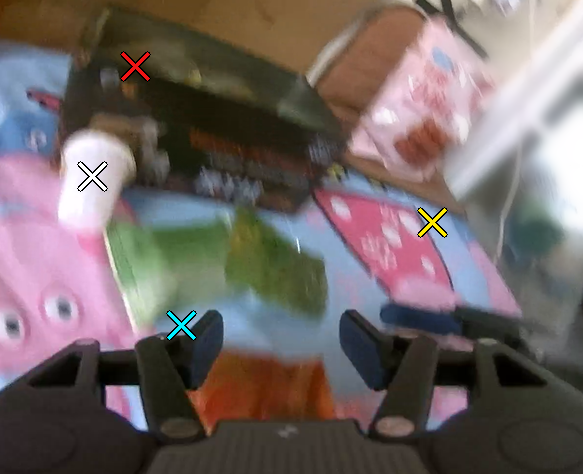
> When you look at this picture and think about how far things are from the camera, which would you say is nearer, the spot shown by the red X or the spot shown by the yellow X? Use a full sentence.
Checking the spot shown by the red X against the spot shown by the yellow X, the one with less depth is the spot shown by the red X.
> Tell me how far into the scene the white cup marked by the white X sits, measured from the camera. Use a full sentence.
The camera sees the white cup marked by the white X at a depth of 17.1 cm.
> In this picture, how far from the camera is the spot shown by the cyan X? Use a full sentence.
Measured from the camera, the spot shown by the cyan X is 18.3 cm away.
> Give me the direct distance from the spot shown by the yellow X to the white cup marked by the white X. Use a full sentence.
The estimated distance from the white cup marked by the white X to the spot shown by the yellow X is 44.3 cm.
